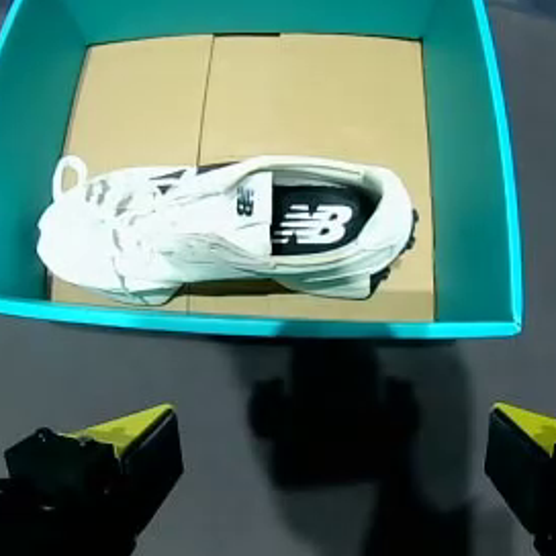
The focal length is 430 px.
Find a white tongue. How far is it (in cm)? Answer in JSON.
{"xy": [246, 217], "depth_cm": 25.6}
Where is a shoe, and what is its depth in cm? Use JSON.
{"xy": [313, 225], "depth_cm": 31.4}
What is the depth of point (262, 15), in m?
0.36
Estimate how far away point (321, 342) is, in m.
0.36
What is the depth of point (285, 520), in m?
0.33
